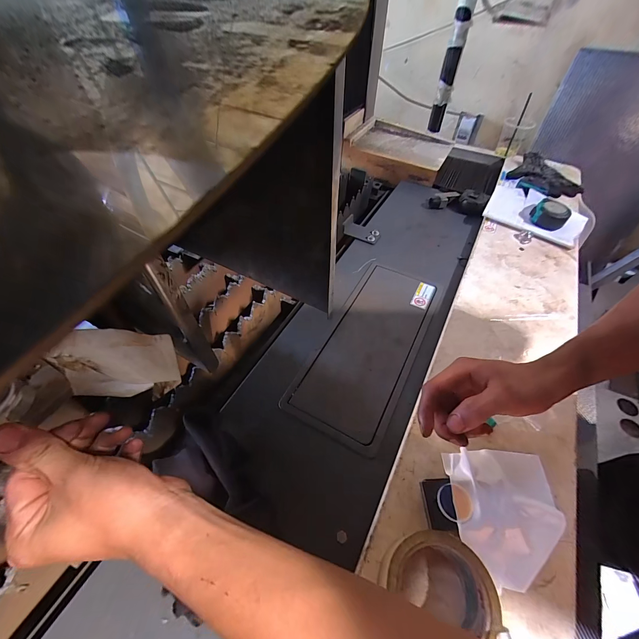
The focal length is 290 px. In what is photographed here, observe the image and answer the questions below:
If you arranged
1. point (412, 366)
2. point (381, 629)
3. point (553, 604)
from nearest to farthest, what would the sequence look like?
point (381, 629)
point (553, 604)
point (412, 366)

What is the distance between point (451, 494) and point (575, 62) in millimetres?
2211

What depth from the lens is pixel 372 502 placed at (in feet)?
1.221

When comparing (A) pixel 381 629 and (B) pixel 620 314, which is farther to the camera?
(B) pixel 620 314

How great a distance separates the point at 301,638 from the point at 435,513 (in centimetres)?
23.6

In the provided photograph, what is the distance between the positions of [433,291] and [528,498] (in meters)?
0.370

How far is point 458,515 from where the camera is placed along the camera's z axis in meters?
0.329

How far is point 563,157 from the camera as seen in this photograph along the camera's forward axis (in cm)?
155.7

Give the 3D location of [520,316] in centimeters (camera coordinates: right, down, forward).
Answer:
(36.8, -0.6, 53.8)

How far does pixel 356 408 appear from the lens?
447 millimetres

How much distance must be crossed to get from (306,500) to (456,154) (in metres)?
1.091

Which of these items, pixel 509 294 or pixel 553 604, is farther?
pixel 509 294

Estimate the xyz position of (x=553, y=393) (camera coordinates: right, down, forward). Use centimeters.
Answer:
(22.6, 7.1, 28.3)

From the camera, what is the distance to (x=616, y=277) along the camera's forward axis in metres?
1.710

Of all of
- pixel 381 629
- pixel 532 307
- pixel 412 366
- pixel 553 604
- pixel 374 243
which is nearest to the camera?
pixel 381 629

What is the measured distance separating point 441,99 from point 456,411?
161.5 cm

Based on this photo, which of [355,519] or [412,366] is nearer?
[355,519]

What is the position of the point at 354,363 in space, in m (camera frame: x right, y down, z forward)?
(0.058, 0.073, 0.489)

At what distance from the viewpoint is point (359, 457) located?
1.325 ft

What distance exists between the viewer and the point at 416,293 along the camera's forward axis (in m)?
0.606

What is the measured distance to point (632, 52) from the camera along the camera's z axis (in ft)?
4.404

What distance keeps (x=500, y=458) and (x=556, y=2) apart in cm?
222.3

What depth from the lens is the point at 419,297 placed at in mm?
598
